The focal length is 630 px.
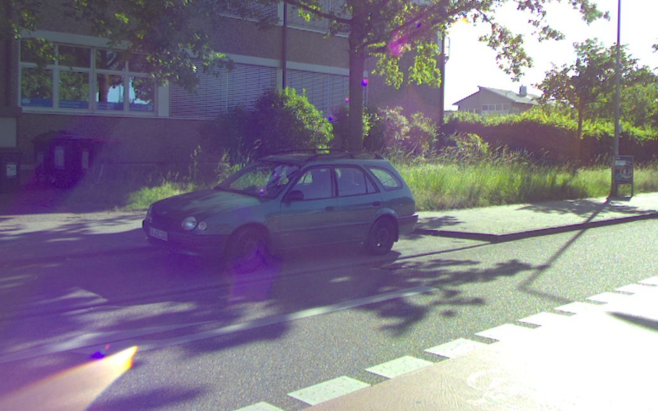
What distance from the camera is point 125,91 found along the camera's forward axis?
67.5 ft

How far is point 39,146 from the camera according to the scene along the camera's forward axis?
1711 centimetres

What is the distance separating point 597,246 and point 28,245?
8.58 metres

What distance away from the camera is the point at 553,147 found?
2809cm

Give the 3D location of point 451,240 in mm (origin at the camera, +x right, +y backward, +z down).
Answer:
(2043, -10853, 542)

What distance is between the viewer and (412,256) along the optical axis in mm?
9476

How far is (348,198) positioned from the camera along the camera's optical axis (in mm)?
8849

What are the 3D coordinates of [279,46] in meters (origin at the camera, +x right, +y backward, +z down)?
(-1.95, -24.71, -6.08)

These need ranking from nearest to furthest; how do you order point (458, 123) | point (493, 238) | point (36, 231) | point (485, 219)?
point (36, 231) < point (493, 238) < point (485, 219) < point (458, 123)

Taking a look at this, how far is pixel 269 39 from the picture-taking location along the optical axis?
955 inches

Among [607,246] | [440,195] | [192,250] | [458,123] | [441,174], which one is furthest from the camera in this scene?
[458,123]

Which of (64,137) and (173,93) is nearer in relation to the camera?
(64,137)

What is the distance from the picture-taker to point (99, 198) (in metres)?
12.7

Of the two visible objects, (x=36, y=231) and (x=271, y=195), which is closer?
(x=271, y=195)

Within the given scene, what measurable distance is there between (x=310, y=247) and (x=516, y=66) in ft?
42.1

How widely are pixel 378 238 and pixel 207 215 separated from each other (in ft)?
9.54

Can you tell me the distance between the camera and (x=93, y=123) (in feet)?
64.6

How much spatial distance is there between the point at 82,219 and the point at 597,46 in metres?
20.7

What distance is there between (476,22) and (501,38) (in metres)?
0.89

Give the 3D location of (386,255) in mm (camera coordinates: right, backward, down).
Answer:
(823, -9330, 681)

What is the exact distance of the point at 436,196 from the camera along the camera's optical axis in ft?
50.8

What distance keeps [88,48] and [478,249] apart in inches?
598

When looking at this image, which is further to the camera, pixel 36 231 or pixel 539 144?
pixel 539 144
